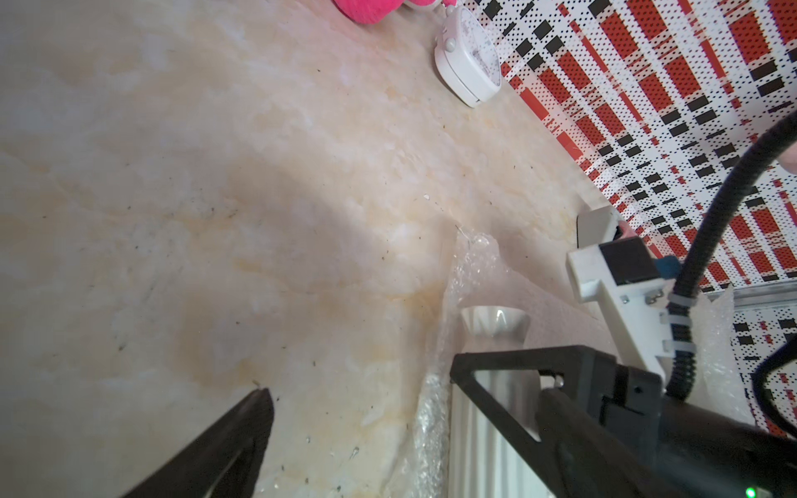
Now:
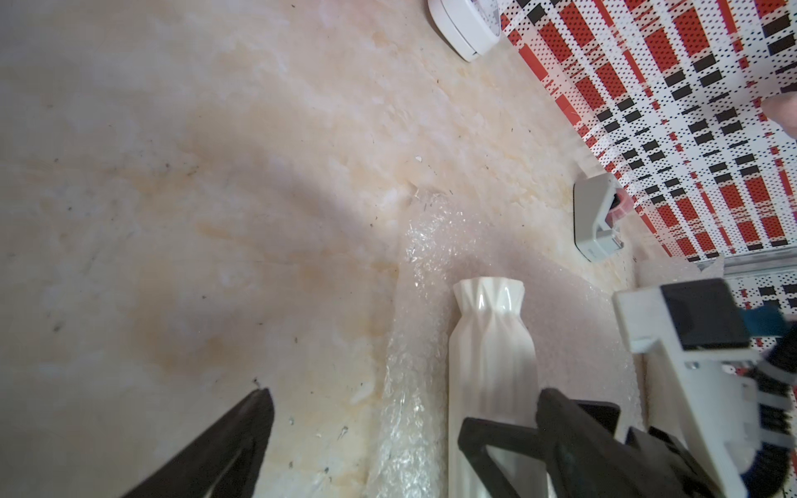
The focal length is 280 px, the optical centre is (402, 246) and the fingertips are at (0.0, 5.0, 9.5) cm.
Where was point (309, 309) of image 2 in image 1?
[326, 335]
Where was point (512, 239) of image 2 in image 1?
[517, 270]
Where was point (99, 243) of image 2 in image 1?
[157, 276]
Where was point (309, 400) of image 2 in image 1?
[324, 420]
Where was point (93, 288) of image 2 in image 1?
[150, 314]
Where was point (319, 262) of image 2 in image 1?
[335, 292]
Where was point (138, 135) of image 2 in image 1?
[191, 185]
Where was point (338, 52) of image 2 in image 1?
[355, 107]
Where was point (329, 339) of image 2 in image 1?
[343, 364]
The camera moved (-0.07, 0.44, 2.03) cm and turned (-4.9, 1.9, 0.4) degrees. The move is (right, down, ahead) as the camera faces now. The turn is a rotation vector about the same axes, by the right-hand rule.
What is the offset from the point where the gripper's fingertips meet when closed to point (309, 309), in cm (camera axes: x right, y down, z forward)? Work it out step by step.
Match in image 1: (326, 335)
Lens distortion: small
Corrected for the turn = (326, 335) rotated by (4.9, -1.9, -0.4) degrees = (318, 311)
Disparity in x = 318 - 309 = 9 px, too small to triangulate
Depth: about 16.5 cm
Right of the camera: about -5.5 cm
Down from the camera: about 3.5 cm
Offset = (right, down, depth) - fingertips = (-5.5, 3.5, 16.5) - (0.0, 5.0, 9.5) = (-5.5, -1.5, 7.0) cm
Between the fingers? no
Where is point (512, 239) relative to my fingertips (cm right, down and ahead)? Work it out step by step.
Match in image 1: (517, 270)
Lens distortion: small
Corrected for the turn = (517, 270) rotated by (4.9, -1.9, -0.4) degrees = (506, 245)
Disparity in x = 506 - 512 = -6 px, too small to triangulate
Depth: about 30.3 cm
Right of the camera = (x - centre x) * depth / focal length = (512 - 402) * 30.3 / 280 = 11.9 cm
Down from the camera = (y - centre y) * depth / focal length = (239 - 246) * 30.3 / 280 = -0.8 cm
Offset = (right, down, depth) - fingertips = (11.9, -0.8, 30.3) - (0.0, 5.0, 9.5) = (11.9, -5.8, 20.8) cm
Between the fingers? no
